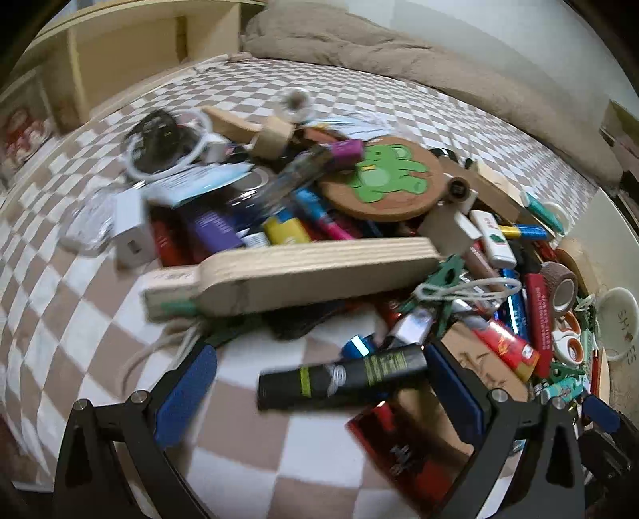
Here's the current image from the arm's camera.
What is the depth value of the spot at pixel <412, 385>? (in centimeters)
It's roughly 10.1 centimeters from the lens.
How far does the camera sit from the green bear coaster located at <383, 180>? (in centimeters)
Looks like 16.2 centimeters.
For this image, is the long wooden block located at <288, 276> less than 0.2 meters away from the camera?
yep
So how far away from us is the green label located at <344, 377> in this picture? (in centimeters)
Roughly 10.2 centimeters.
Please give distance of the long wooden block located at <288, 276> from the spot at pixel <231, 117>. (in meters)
Around 0.189 meters.
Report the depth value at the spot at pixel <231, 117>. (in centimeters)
The camera is 19.0 centimeters from the spot at pixel <231, 117>.
